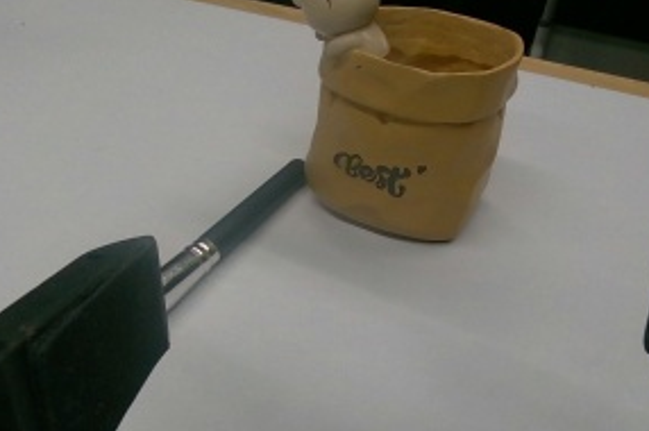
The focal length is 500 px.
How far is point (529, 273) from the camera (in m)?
0.20
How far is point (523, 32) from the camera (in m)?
1.57
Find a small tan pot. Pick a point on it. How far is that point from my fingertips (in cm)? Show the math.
Where the fingertips would meet: pixel (398, 262), depth ~ 11.2 cm
Small tan pot: pixel (402, 153), depth ~ 18.4 cm
Ahead = object depth - fingertip depth = 18.4 - 11.2 = 7.2 cm
Right of the fingertips ~ 0.7 cm
Down from the fingertips ~ -3.7 cm
Straight-line distance = sqrt(ahead**2 + right**2 + down**2) = sqrt(7.2**2 + 0.7**2 + (-3.7)**2) = 8.1 cm
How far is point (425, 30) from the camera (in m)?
0.22
